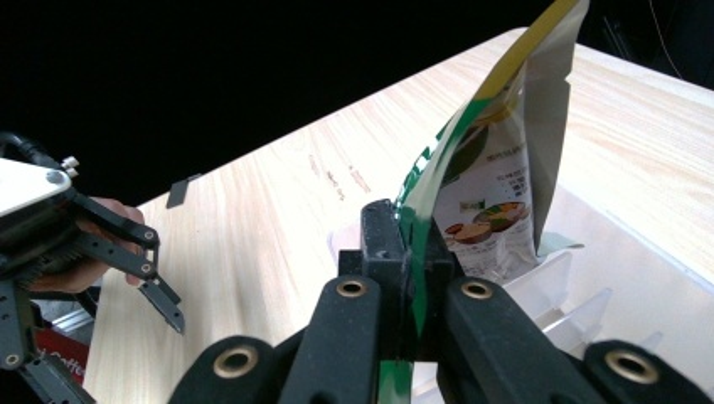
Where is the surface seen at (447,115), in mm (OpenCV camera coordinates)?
(102, -98, 414)

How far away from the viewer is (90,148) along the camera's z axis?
83.9 centimetres

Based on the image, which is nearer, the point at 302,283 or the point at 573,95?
the point at 302,283

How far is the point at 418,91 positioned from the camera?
0.47 m

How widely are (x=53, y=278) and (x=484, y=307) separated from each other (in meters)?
0.29

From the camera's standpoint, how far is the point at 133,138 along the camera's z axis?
84.8cm

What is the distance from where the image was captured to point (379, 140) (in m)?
0.42

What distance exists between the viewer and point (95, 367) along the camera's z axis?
309mm

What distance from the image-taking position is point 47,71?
0.74 metres

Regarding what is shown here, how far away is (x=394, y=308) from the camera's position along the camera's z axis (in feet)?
0.25

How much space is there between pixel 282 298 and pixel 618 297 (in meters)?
0.23

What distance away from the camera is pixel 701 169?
0.919 ft

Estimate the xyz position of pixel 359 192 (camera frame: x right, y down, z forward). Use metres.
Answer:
(0.003, -0.009, 0.367)

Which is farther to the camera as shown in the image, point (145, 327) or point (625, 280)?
point (145, 327)

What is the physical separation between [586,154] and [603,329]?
0.589 feet

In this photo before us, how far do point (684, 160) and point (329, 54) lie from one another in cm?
73.2

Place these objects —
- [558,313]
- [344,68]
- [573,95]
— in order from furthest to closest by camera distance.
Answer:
[344,68] → [573,95] → [558,313]
